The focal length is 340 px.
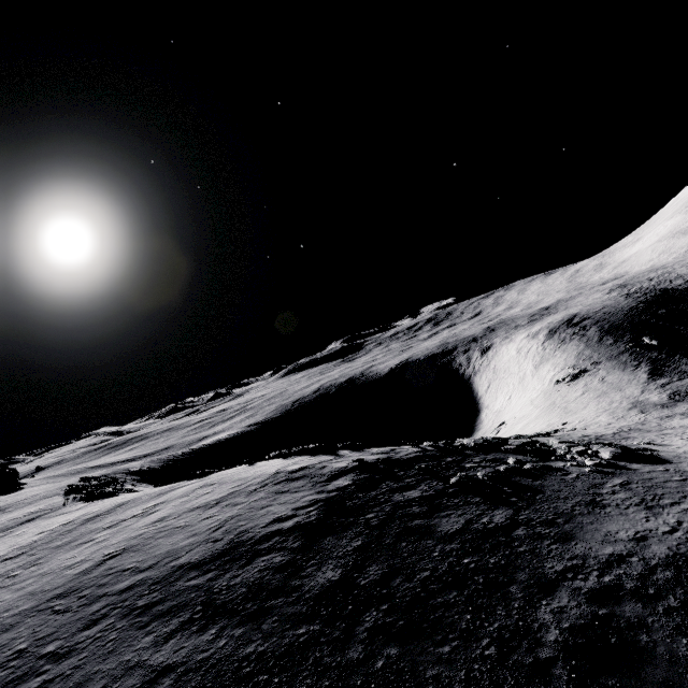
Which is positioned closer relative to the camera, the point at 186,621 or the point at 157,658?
the point at 157,658

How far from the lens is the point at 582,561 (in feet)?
31.7

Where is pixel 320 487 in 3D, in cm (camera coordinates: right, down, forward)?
(-114, 711, 1703)

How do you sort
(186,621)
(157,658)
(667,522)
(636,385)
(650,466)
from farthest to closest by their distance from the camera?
(636,385), (650,466), (667,522), (186,621), (157,658)

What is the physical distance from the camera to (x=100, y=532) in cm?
1914

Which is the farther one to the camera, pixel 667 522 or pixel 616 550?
pixel 667 522

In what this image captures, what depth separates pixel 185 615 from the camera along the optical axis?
33.3 feet

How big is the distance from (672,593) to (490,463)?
9.86 m

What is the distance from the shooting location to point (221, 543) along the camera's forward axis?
13539mm

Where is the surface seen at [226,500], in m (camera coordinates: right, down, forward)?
(-6.13, 8.15, 17.92)

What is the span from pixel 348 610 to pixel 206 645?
12.3 ft

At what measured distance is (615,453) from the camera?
1734cm

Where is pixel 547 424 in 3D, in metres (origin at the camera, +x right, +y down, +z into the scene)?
(26.69, 10.49, 45.06)

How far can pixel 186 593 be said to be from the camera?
11.1m

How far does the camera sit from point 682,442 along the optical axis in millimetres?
20312

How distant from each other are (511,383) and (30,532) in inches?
2844

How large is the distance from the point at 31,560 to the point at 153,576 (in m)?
11.8

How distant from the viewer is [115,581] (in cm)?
1292

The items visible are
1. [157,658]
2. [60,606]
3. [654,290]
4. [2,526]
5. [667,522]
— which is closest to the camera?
[157,658]

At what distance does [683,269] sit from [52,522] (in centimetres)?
11796

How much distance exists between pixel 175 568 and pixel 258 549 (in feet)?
10.2

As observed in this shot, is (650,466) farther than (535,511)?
Yes

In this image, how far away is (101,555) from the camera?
15523 millimetres
